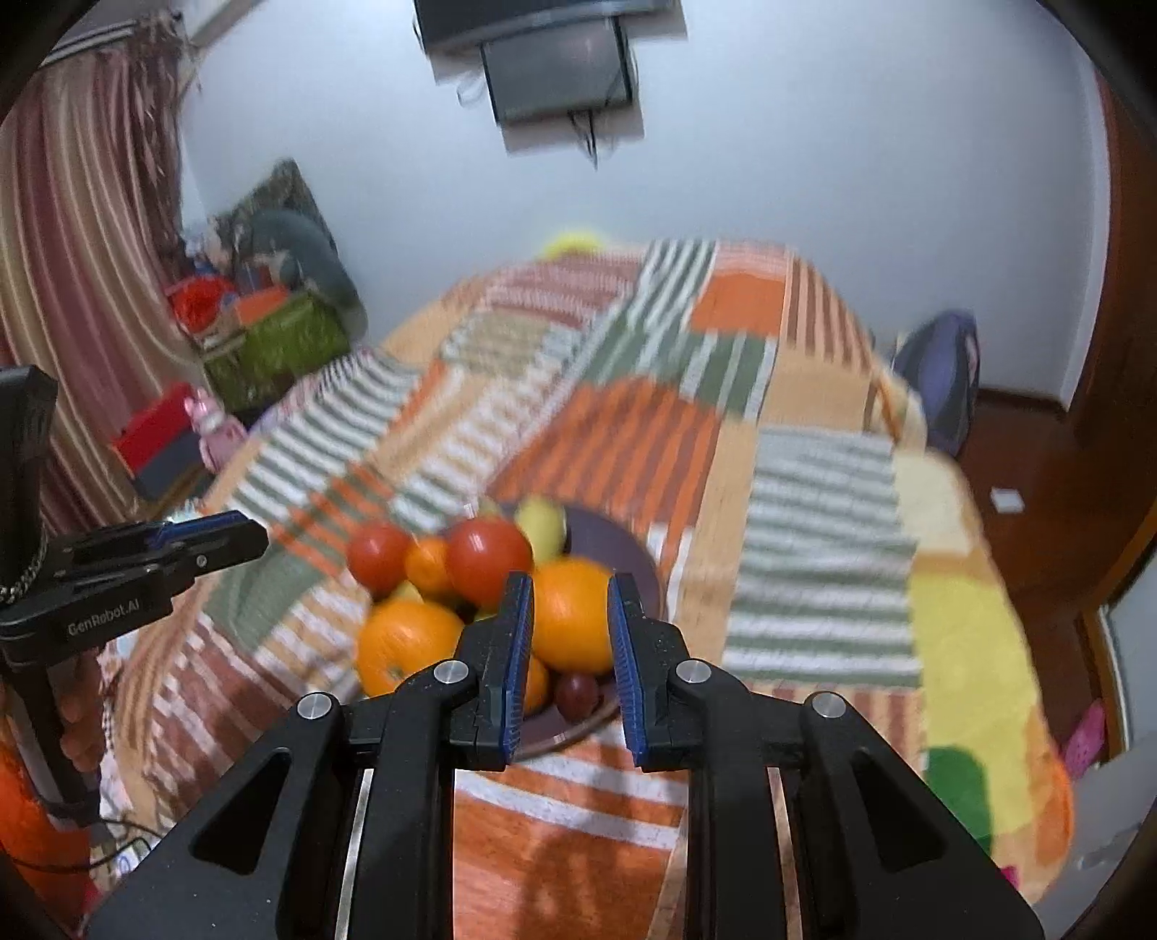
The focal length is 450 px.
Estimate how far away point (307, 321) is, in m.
1.37
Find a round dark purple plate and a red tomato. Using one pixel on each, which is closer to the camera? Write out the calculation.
Round dark purple plate: at (600, 540), depth ≈ 29.4 cm
Red tomato: at (488, 547), depth ≈ 22.1 cm
Depths: 22.1 < 29.4
Closer: red tomato
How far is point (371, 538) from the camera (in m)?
0.27
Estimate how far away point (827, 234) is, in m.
1.02
